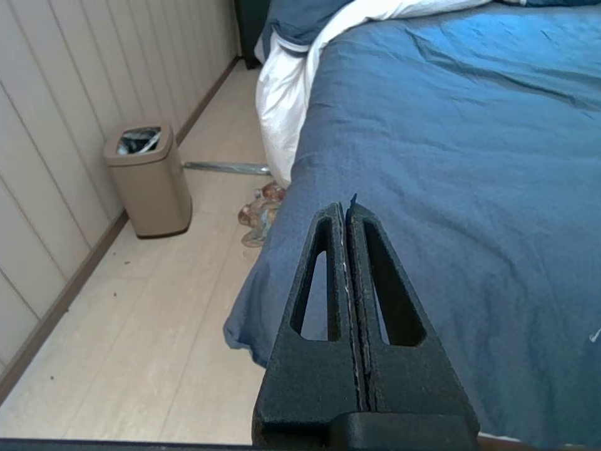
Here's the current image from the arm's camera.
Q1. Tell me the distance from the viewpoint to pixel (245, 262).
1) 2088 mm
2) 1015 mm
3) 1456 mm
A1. 2)

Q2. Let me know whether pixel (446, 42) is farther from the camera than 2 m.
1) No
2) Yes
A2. 1)

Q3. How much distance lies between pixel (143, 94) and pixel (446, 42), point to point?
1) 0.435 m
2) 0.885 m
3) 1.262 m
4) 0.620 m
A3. 2)

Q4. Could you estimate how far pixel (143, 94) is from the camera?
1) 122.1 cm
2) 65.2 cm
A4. 1)

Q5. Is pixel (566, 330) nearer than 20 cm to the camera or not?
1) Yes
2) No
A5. 2)

